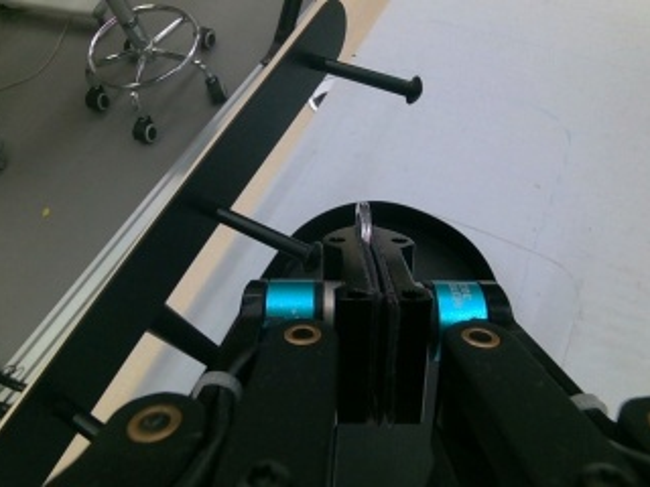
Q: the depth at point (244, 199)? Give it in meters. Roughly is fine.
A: ~0.35 m
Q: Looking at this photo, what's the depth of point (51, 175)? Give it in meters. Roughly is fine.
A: ~1.22 m
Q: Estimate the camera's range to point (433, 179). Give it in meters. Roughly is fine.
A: ~0.35 m
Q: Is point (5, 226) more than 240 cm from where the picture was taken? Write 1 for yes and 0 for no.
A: 0
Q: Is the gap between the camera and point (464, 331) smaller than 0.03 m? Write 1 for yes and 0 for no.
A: 0
